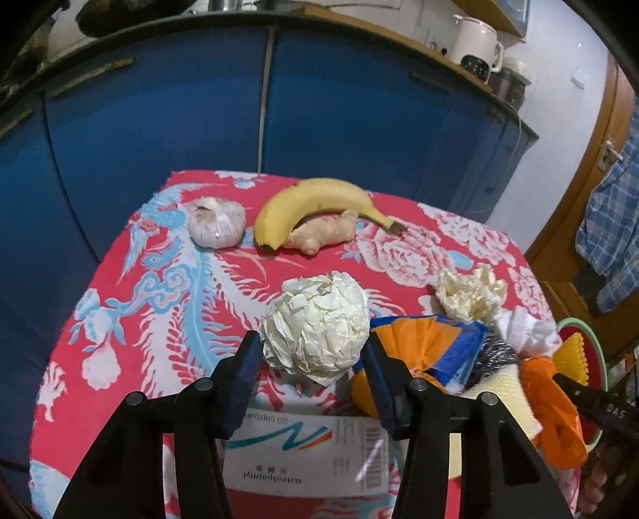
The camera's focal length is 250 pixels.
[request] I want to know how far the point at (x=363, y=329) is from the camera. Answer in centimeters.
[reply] 10.0 cm
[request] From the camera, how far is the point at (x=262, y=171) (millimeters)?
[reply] 443 mm
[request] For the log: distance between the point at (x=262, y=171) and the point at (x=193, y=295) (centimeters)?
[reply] 33.9 cm
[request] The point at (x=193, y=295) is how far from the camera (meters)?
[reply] 0.181 m
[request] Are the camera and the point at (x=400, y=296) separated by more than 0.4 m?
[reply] no
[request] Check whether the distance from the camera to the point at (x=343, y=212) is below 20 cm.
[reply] no
